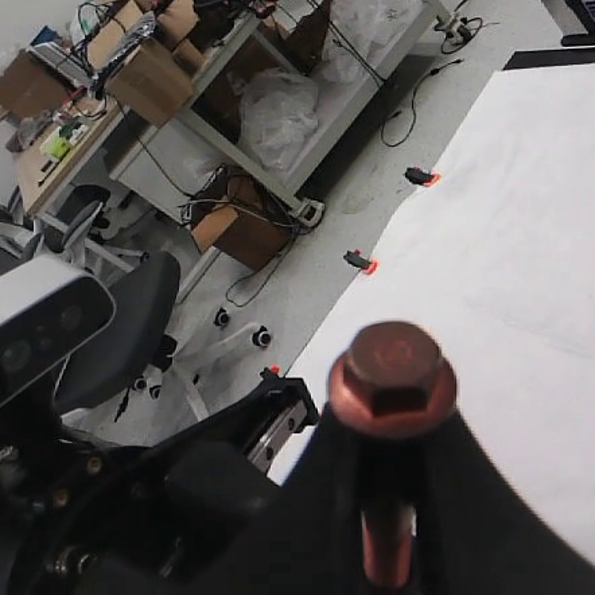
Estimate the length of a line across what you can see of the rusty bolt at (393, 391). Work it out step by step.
Physical size ~ 1.8 cm
Opposite edges: (393, 322), (393, 438)
Apparent size = 438 - 322 = 116 px
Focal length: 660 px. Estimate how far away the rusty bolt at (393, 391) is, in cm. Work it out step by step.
Distance = focal length * physical size / apparent size = 660 * 1.8 / 116 = 10.2 cm
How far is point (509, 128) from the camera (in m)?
0.746
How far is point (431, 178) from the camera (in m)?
0.785
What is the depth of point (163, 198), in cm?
307.5
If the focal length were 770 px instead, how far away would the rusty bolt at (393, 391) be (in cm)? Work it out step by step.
Distance = focal length * physical size / apparent size = 770 * 1.8 / 116 = 11.9 cm
